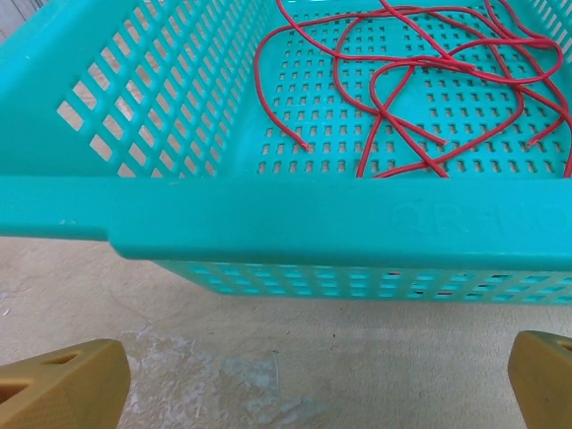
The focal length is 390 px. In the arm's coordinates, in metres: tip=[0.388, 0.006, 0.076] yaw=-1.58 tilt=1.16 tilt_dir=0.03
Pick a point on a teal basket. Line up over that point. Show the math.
Teal basket: at (141, 145)
Spot straight below the gripper: (314, 351)
Error right in the picture: about -0.067 m
Error up in the picture: about 0.080 m
Picture right, in the arm's axes = (cos(yaw), sin(yaw)) = (cos(-1.58), sin(-1.58)) = (-0.009, -1.000)
Picture up, in the arm's axes = (-sin(yaw), cos(yaw)) = (1.000, -0.009)
Move = error right * picture right + error up * picture up = -0.067 * (-0.009, -1.000) + 0.080 * (1.000, -0.009) = (0.081, 0.066) m
Target = tip + move = (0.388, 0.006) + (0.081, 0.066) = (0.469, 0.072) m
Length of the move = sqrt(0.081^2 + 0.066^2) = 0.104 m
Lined up before moving (within 0.02 m)? 0.104 >= 0.02, so no
